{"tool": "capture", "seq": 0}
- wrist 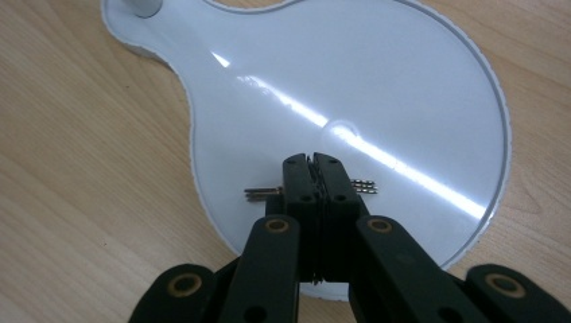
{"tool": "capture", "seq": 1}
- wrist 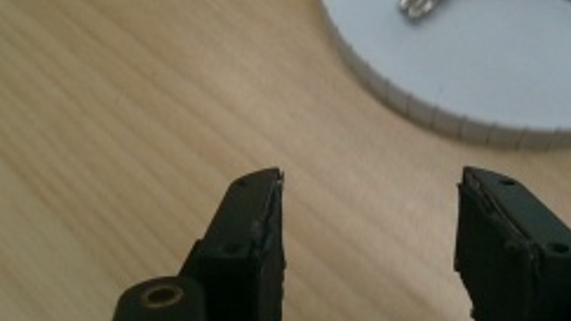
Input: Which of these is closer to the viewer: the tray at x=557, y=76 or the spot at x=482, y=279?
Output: The spot at x=482, y=279.
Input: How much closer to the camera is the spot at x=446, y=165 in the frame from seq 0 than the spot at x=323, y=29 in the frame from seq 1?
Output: 5.9 cm.
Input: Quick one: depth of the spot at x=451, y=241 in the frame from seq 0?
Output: 14.8 cm.
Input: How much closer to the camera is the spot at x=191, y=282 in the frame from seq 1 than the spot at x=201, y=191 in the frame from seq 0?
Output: 9.1 cm.
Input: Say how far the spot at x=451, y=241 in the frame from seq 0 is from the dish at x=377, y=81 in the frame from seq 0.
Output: 9.2 cm.
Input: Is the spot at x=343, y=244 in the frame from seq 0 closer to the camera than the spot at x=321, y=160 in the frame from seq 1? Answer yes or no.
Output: Yes.
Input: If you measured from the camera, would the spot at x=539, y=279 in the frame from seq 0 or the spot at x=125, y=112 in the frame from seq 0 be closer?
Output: The spot at x=539, y=279 in the frame from seq 0.
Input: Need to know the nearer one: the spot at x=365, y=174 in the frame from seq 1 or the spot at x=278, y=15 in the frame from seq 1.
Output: The spot at x=365, y=174 in the frame from seq 1.
